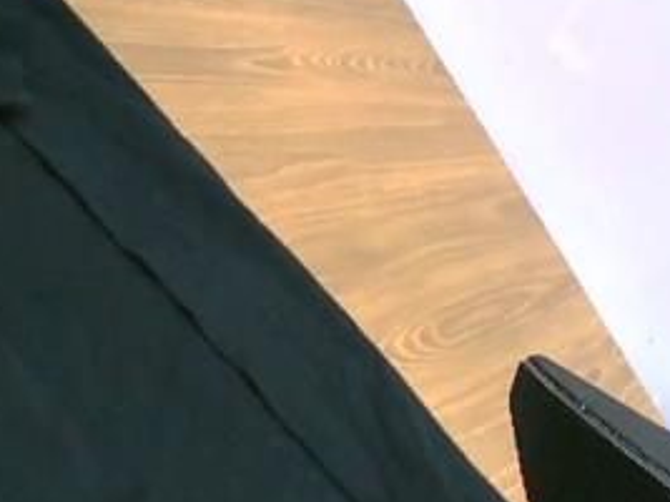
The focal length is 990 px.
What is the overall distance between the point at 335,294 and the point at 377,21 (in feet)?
1.110

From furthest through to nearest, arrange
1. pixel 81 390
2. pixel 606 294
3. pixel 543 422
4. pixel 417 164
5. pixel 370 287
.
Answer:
1. pixel 606 294
2. pixel 417 164
3. pixel 370 287
4. pixel 81 390
5. pixel 543 422

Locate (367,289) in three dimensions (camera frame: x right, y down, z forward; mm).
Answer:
(19, 24, 598)

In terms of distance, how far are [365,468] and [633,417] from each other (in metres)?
0.393

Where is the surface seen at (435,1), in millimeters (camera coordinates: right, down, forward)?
(92, -232, 923)

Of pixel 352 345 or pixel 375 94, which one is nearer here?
pixel 352 345

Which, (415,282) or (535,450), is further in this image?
(415,282)

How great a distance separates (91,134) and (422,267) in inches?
10.35

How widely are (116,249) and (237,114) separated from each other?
0.169m

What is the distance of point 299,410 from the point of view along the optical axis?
0.486m

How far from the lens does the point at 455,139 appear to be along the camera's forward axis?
81.3 centimetres

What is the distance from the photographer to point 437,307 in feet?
2.123

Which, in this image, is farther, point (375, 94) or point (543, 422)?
point (375, 94)

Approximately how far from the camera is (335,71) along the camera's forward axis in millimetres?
725

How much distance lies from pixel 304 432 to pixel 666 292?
0.457m

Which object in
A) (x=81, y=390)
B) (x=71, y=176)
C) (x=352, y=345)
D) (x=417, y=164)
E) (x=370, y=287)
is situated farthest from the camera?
(x=417, y=164)

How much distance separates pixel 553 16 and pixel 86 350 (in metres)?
0.591

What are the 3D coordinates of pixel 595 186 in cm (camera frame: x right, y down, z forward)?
(22.2, -5.4, 85.5)

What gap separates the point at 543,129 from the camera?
0.877 meters

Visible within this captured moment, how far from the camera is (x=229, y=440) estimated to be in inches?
17.50

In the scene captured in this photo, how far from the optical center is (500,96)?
35.28 inches

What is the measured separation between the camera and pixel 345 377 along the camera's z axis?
0.522 m

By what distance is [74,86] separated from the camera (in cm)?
49.2
